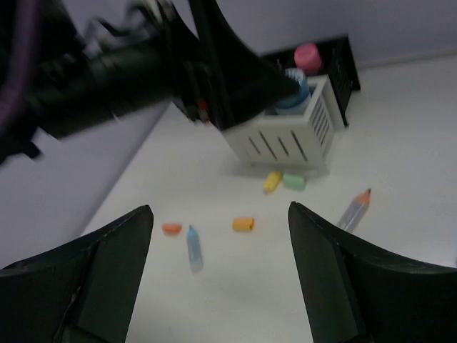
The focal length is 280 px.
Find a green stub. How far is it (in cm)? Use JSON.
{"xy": [293, 181], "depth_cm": 51.0}
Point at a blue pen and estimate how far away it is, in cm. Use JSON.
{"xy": [194, 249], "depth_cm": 54.1}
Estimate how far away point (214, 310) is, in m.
0.458
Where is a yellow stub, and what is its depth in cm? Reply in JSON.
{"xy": [275, 176], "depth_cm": 54.2}
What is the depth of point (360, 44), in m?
0.613
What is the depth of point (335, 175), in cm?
49.2
